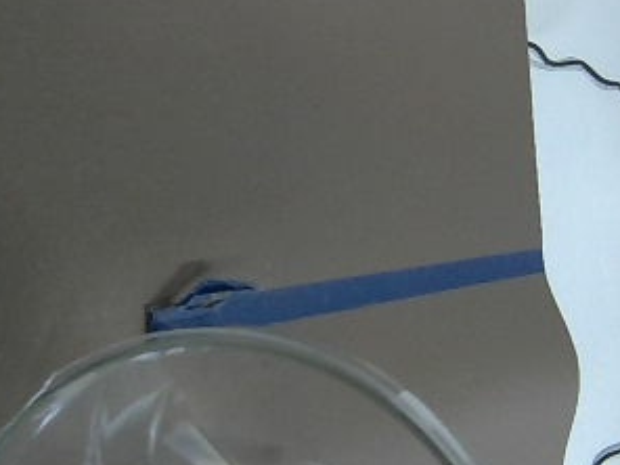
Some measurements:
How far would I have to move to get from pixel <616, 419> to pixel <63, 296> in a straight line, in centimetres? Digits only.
58.4

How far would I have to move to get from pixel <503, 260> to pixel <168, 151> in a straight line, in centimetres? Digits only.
17.8

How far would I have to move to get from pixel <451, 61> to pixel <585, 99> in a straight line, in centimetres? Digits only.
37.7

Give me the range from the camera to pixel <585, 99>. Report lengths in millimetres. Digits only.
710

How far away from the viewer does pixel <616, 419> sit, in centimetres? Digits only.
72.1

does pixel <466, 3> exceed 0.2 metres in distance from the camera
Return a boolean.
true

